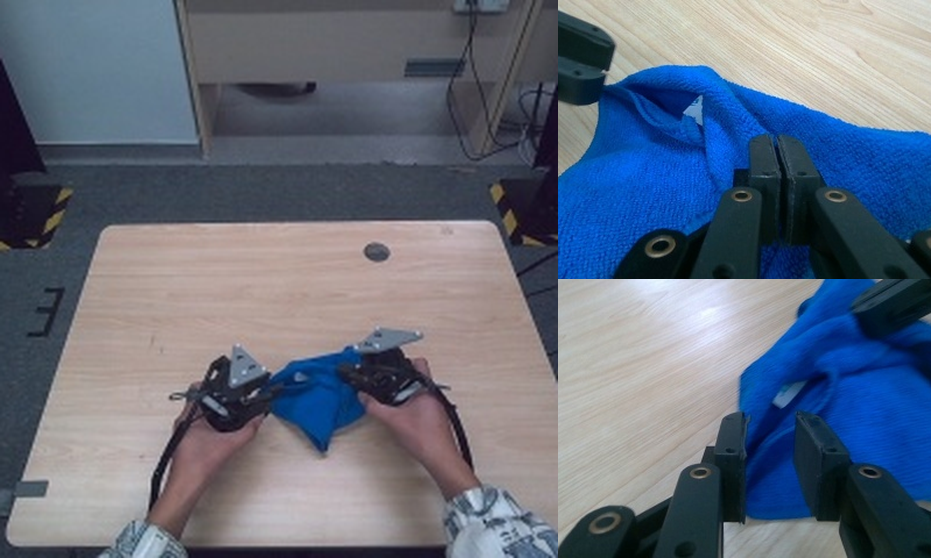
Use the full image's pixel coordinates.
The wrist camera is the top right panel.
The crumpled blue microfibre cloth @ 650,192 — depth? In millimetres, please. 103 millimeters
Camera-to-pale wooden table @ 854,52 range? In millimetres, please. 189 millimeters
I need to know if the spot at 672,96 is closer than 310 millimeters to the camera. yep
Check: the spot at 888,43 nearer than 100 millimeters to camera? nope
